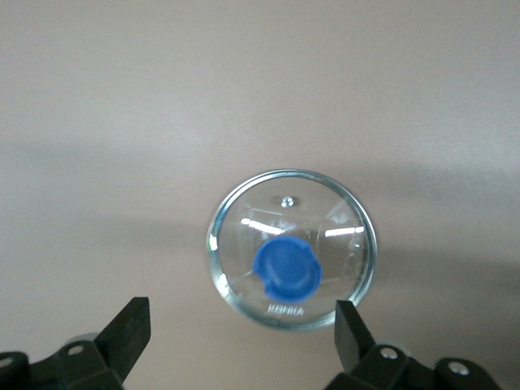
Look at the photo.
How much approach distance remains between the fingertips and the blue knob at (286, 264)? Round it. About 11 centimeters along the axis.
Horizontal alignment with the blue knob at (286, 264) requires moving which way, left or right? Right, as far as I can tell.
